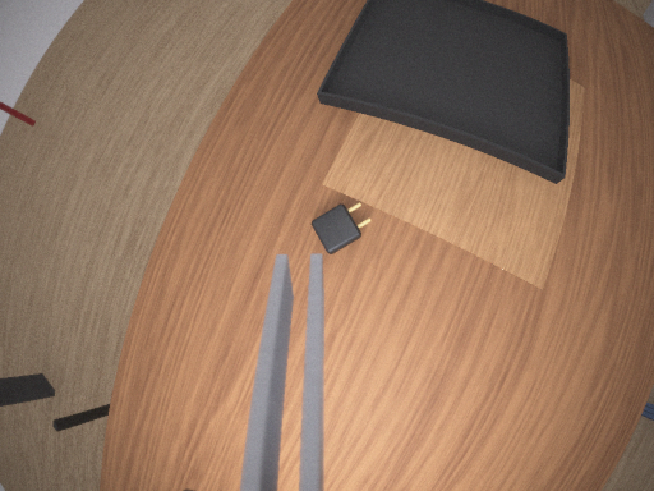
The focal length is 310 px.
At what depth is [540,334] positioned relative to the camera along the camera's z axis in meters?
0.263

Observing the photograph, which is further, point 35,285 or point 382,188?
point 35,285

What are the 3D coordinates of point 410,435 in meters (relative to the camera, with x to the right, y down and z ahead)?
(0.087, 0.196, 0.272)

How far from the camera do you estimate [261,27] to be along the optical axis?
1.388 m

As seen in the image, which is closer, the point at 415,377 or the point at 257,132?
the point at 415,377

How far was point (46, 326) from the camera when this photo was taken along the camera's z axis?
1.380 metres

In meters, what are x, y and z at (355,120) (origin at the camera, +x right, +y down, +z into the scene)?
(0.033, -0.142, 0.335)

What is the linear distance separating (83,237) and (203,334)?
164.3 centimetres

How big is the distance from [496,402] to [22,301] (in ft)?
8.927

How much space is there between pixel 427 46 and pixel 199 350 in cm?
47.1

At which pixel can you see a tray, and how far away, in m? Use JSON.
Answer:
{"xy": [460, 77], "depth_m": 0.318}

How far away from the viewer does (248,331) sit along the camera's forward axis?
321 mm

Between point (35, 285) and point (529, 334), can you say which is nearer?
point (529, 334)

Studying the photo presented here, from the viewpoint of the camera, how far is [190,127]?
134.5 cm

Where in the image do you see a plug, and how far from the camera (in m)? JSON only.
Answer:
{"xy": [337, 228], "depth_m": 0.304}

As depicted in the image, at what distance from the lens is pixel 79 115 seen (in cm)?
161.1

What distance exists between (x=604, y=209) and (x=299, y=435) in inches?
17.33

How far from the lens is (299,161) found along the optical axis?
0.341 m

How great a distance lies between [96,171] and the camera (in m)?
1.451
